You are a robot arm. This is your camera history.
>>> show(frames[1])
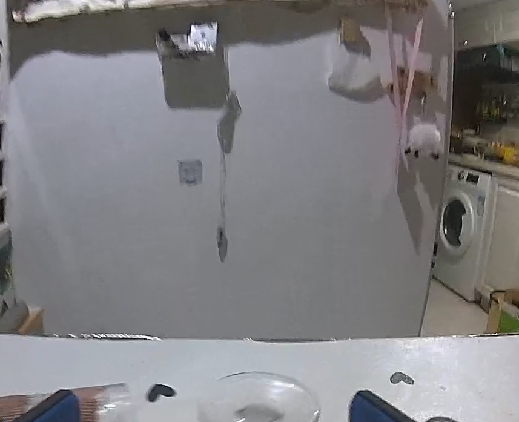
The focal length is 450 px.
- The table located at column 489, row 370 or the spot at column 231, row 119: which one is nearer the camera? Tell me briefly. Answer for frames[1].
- Should be the table located at column 489, row 370.
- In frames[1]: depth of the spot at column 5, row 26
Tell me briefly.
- Maybe 95.4 centimetres.
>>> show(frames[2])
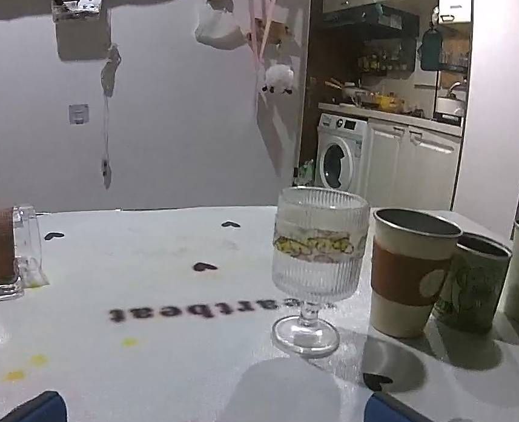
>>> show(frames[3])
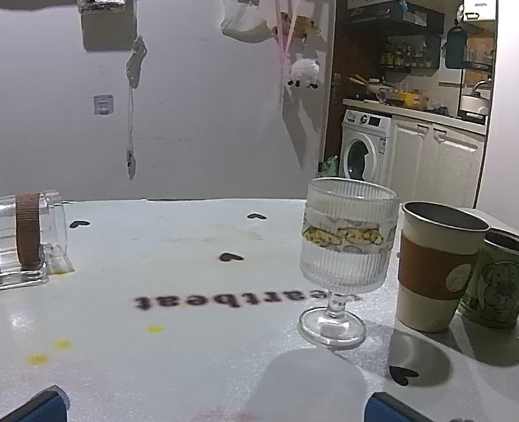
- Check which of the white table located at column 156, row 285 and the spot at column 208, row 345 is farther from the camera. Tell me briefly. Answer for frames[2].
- The white table located at column 156, row 285 is further.
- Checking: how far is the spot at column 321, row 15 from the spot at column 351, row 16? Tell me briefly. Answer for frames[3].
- approx 242.7 centimetres
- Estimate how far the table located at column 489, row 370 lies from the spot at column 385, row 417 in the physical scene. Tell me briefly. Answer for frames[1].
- roughly 45.1 centimetres
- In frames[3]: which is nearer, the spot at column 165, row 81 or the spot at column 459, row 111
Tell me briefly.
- The spot at column 165, row 81 is the nearer one.
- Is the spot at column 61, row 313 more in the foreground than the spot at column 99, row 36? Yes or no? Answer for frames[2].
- Yes.
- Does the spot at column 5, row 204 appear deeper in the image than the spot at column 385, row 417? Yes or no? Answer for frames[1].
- Yes.
